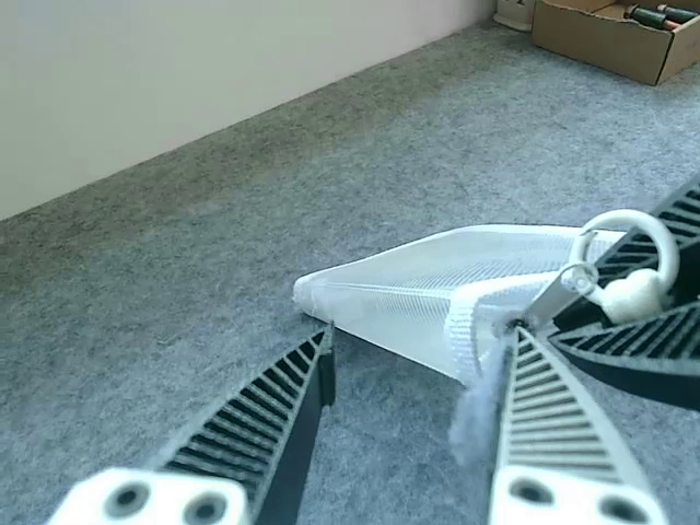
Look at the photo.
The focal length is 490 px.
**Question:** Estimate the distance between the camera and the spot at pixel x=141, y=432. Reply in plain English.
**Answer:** The depth is 0.284 m.

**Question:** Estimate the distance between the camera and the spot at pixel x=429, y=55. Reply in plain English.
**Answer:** The depth is 0.581 m.

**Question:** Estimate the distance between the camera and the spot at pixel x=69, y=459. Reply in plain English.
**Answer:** The depth is 0.278 m.

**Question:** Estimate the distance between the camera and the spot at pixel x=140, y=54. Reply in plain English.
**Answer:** The depth is 0.440 m.

